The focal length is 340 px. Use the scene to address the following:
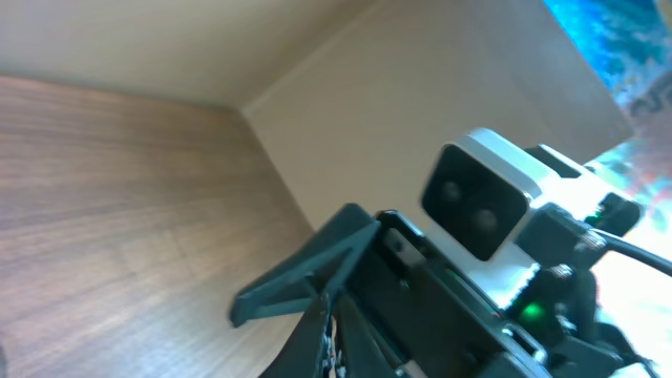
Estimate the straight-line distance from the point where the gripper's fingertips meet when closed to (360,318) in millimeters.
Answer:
22

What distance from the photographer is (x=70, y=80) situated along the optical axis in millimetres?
561

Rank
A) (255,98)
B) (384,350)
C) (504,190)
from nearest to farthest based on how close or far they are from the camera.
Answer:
(504,190) < (384,350) < (255,98)

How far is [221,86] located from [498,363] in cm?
87.4

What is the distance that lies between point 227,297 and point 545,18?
0.90m

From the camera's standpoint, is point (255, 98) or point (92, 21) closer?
point (92, 21)

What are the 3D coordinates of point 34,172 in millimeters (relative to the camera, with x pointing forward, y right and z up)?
(435, -391, 22)

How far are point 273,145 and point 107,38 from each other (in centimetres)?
52.6

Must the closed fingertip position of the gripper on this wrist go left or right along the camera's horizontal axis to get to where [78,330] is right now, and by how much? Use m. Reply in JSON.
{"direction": "left", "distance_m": 0.291}

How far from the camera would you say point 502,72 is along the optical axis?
2.649ft

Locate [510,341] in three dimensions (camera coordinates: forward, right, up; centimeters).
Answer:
(13.4, 6.9, -6.0)

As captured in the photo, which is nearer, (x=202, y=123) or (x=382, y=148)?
(x=202, y=123)

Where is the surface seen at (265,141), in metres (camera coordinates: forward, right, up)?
(1.025, -0.215, 0.146)

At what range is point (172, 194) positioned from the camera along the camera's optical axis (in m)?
0.61

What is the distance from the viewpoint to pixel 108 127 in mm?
574

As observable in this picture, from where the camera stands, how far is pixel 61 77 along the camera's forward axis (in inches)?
21.56

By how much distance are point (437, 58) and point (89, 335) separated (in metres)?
0.86

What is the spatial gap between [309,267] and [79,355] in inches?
14.89

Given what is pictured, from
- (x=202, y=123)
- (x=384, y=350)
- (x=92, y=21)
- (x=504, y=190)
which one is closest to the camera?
(x=504, y=190)

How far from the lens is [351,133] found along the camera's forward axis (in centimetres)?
94.0

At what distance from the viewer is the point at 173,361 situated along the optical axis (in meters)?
0.45

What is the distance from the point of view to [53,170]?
1.495 feet

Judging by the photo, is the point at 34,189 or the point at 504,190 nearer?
the point at 504,190

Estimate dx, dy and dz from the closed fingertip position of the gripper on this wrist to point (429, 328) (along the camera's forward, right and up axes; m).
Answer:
(0.060, 0.044, -0.030)

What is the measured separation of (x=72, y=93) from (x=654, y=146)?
2.16 m

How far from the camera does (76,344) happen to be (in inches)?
14.64

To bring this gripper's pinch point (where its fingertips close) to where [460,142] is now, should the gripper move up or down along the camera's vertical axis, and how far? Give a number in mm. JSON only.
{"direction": "up", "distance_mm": 53}
